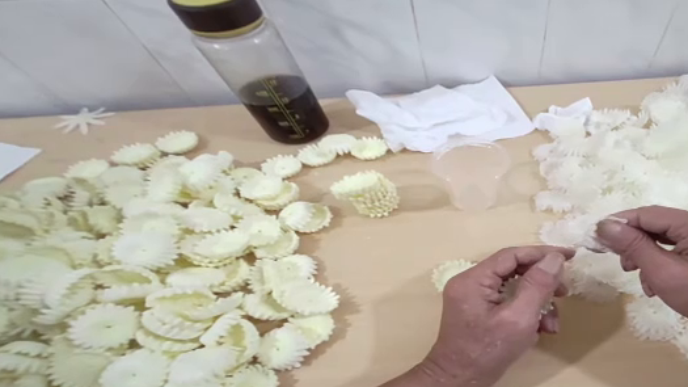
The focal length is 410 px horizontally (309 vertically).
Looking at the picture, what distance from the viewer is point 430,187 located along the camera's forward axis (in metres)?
0.432

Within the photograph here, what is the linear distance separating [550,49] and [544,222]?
1.016 feet

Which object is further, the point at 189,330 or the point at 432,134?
the point at 432,134

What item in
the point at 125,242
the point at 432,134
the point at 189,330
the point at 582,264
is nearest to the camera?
the point at 582,264

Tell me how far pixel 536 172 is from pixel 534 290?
221 millimetres

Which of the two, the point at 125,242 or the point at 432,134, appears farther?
the point at 432,134

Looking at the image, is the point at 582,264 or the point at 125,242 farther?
the point at 125,242

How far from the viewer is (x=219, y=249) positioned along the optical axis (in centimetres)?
40.1

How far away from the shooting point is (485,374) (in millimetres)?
228

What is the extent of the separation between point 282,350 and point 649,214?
0.985 ft

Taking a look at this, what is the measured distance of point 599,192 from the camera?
34.1 cm

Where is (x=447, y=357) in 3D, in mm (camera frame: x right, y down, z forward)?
(61, 136, 242)

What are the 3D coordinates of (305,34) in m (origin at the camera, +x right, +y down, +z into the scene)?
(-0.033, -0.231, 0.536)

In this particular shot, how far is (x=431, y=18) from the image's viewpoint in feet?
1.596

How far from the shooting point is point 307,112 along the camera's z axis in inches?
20.37

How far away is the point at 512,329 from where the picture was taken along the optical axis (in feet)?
0.729

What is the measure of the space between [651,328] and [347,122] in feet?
1.444

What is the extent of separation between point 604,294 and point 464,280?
0.458ft

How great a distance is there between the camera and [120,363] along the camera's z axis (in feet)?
1.107

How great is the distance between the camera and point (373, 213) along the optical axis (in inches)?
16.32

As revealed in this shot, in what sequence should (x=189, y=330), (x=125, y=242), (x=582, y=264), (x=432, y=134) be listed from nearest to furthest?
(x=582, y=264) < (x=189, y=330) < (x=125, y=242) < (x=432, y=134)

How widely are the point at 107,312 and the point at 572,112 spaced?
494 mm

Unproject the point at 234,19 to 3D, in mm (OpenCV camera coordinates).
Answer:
(-78, -184, 413)
